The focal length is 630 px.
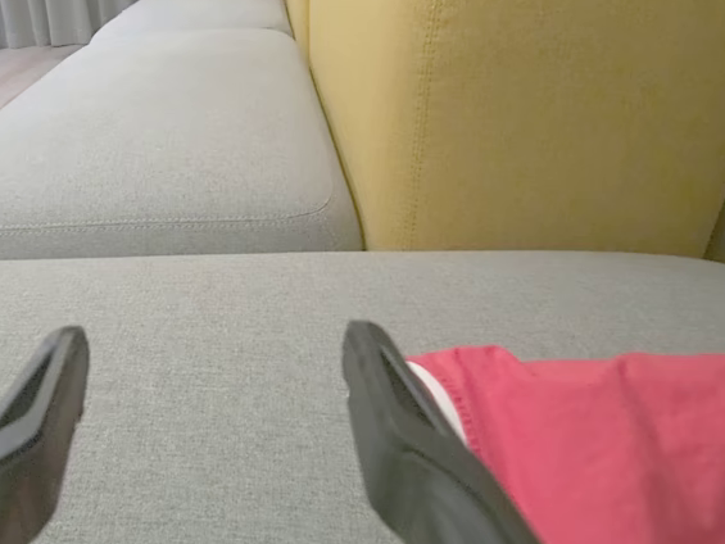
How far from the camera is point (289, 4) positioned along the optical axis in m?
1.953

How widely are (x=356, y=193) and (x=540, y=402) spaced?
0.520 m

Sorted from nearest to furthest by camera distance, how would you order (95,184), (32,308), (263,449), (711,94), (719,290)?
(263,449) < (32,308) < (719,290) < (711,94) < (95,184)

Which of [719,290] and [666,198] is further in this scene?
[666,198]

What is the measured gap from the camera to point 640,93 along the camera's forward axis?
0.579 metres

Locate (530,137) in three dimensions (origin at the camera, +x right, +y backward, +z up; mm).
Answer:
(136, -585, 113)

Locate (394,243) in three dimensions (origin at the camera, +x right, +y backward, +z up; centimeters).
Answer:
(2.9, -66.0, 2.9)

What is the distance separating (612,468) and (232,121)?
2.311 ft

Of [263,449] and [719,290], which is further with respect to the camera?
[719,290]

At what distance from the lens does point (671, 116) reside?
23.38 inches

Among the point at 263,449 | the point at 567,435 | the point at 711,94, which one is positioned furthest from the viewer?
the point at 711,94

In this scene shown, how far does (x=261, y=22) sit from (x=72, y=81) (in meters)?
0.785

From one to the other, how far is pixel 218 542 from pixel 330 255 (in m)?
0.289

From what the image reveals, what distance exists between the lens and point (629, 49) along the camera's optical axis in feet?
1.834

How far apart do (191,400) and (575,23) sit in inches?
16.65

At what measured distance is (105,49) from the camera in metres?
1.296

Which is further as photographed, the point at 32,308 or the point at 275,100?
the point at 275,100

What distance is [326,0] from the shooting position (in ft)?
3.788

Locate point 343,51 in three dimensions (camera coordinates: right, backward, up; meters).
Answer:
(-0.029, -0.890, 0.300)

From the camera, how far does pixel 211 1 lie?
2.011 meters

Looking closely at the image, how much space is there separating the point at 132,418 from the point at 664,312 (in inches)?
13.39

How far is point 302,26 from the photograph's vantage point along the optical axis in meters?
1.635

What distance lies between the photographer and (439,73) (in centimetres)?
56.5
